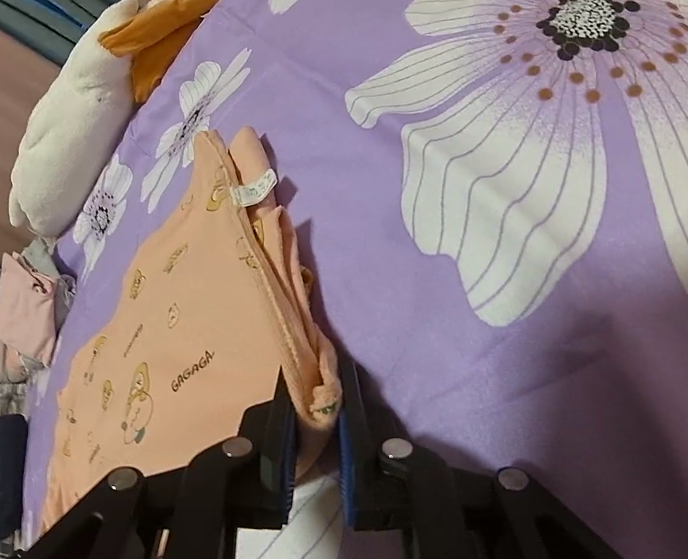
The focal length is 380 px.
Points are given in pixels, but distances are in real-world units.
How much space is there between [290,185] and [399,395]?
4.70 inches

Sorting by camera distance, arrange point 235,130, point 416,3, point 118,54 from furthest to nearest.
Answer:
point 118,54 → point 235,130 → point 416,3

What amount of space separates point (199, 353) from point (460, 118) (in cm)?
14.3

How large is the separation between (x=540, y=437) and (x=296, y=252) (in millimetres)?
106

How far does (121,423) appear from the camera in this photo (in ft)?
0.599

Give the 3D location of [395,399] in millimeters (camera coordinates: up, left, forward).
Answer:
(-34, -15, 102)

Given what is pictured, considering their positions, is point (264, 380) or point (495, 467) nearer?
point (495, 467)

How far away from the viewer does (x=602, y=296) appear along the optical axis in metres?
0.073

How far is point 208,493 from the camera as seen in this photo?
0.061 meters

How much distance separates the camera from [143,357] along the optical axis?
0.190 meters

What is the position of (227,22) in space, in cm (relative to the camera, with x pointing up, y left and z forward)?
(38.4, 16.8, 44.1)

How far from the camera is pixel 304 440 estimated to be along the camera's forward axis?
9.6cm

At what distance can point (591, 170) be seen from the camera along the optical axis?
8.4 cm

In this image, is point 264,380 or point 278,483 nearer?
point 278,483

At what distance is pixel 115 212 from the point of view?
1.857 ft

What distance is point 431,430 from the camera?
91 millimetres

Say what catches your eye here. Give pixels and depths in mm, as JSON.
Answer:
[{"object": "garment", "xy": [159, 329], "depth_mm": 187}, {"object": "white care label", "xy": [255, 186], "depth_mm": 175}]

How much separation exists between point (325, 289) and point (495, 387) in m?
0.071
